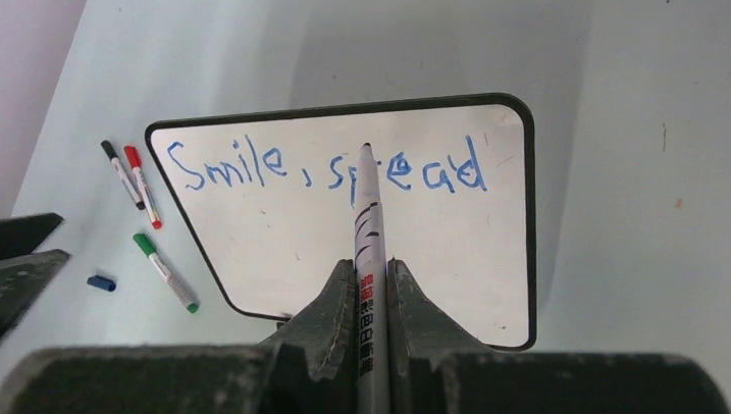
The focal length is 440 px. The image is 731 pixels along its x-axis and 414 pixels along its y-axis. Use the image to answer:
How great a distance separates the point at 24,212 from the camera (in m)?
0.677

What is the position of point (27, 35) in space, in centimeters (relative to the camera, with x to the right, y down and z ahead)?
(-56.0, -28.4, 74.0)

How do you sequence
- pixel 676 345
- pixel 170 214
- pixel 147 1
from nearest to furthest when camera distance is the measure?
pixel 676 345, pixel 170 214, pixel 147 1

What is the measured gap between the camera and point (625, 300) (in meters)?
0.341

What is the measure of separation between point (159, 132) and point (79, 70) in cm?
50.7

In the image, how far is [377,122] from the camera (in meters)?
0.273

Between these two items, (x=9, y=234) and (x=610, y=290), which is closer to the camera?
(x=610, y=290)

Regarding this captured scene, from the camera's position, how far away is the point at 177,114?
0.601 m

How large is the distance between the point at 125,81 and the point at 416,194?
1.867 ft

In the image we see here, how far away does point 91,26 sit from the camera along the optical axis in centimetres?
74.3

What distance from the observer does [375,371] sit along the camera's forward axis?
0.102 metres

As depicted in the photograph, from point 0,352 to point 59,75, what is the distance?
43.8cm

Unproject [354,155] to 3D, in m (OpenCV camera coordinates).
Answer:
(-0.007, -0.034, 0.296)

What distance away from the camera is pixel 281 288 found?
407 millimetres

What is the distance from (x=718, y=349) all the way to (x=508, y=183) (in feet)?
0.699

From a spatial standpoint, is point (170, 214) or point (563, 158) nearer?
point (563, 158)

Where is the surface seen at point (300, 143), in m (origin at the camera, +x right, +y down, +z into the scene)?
(-0.045, -0.044, 0.305)

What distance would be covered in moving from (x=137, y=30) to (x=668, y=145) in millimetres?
727

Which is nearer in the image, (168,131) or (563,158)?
(168,131)

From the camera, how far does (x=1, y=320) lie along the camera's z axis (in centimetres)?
34.6

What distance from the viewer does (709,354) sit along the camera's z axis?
1.021 feet

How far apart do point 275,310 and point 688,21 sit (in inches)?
18.13

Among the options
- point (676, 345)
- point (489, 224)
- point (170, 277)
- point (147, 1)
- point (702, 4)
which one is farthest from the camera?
point (147, 1)
